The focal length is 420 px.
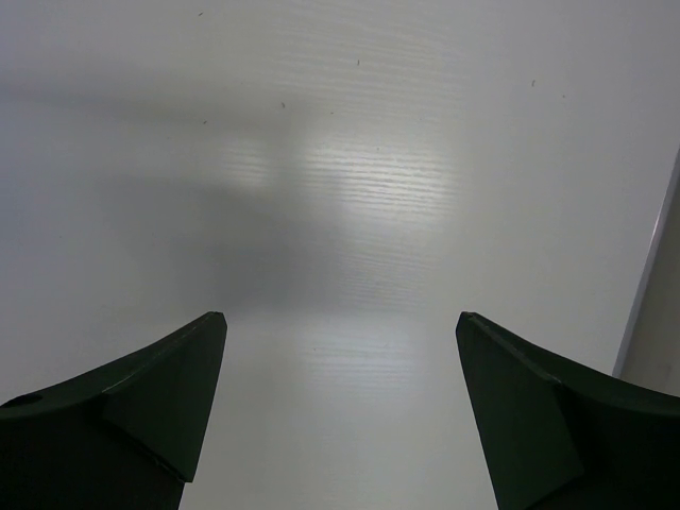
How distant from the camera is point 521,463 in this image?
96 mm

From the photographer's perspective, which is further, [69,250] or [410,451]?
[410,451]

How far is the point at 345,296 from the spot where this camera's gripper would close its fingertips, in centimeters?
14.6

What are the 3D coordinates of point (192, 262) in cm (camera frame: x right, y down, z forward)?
(-10.2, 0.2, 27.3)

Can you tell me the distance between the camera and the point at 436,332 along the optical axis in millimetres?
311

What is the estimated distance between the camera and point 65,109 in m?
0.24

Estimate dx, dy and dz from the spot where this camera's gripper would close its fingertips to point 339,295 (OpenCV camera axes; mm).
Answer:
(-3, 4, 145)

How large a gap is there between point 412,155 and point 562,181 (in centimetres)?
11.4

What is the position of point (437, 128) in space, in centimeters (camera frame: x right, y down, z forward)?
(5.9, -8.8, 27.6)

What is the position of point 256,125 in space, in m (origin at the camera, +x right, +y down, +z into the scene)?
(-0.057, -0.084, 0.260)

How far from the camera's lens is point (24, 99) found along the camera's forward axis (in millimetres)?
238

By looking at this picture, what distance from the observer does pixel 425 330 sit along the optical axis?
0.31 m

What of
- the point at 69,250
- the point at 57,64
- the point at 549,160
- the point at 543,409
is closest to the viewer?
the point at 543,409

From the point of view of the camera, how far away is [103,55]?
0.24 meters

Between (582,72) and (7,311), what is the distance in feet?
1.34

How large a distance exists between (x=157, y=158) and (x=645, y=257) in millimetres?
362

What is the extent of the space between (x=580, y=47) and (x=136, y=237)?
0.32 meters

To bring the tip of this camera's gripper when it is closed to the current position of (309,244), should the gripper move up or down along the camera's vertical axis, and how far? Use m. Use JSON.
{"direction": "up", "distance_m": 0.032}

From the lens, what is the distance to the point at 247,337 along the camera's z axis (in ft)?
0.95

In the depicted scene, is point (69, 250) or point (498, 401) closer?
point (498, 401)

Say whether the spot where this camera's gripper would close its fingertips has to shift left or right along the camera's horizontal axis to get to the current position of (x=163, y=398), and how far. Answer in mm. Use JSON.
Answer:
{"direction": "left", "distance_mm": 41}

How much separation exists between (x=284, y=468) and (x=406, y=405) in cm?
10.6

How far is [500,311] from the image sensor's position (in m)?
0.32

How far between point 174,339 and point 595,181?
0.31 metres

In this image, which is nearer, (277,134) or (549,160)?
(277,134)

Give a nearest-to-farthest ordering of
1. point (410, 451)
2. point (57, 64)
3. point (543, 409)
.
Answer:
point (543, 409)
point (57, 64)
point (410, 451)

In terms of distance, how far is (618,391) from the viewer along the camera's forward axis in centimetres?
7.7
